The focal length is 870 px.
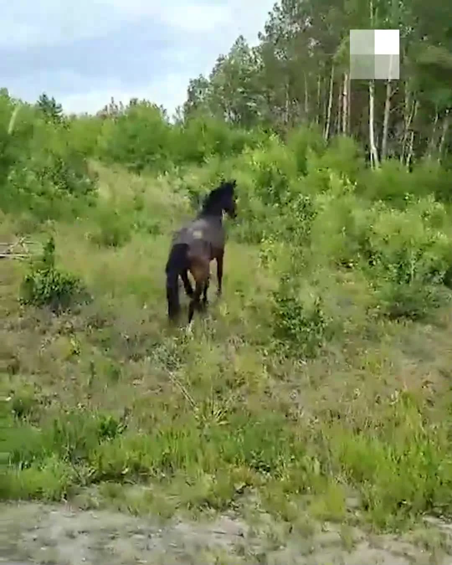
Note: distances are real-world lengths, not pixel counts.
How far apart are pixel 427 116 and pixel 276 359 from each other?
19.8m

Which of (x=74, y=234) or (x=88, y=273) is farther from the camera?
(x=74, y=234)

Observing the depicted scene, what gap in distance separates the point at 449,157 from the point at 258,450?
18941 millimetres

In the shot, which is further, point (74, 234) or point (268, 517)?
point (74, 234)

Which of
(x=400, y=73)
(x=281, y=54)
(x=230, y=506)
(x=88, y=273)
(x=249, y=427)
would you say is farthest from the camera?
(x=281, y=54)

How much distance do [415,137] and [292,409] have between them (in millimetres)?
22854

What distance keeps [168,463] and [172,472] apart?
3.9 inches

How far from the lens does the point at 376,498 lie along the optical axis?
477 centimetres

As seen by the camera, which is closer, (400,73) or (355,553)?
(355,553)

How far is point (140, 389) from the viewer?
7215 millimetres

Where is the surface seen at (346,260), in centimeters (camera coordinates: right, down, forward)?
(174, -31, 1263)

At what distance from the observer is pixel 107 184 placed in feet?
53.4

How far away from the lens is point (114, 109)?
855 inches

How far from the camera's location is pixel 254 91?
104 feet

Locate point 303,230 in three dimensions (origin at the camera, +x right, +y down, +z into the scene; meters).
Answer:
(1.17, -0.78, 13.18)

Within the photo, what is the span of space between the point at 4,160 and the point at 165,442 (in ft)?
31.1

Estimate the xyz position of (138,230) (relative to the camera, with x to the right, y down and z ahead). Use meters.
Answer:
(-1.31, -0.78, 13.07)

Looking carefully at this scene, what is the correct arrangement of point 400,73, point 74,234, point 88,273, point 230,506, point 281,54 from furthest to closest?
point 281,54
point 400,73
point 74,234
point 88,273
point 230,506

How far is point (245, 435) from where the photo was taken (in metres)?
5.82

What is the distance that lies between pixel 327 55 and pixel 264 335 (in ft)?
65.8

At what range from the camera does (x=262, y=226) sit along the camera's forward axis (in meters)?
13.5

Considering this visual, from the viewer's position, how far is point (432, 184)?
20.0 metres

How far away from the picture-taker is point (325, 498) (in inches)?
189
